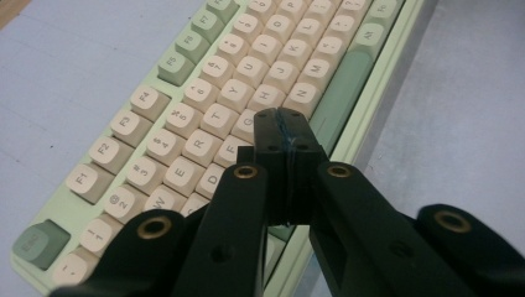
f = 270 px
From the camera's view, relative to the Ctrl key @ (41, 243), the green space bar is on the right.
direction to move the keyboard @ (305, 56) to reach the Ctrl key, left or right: left
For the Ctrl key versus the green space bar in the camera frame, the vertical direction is down.
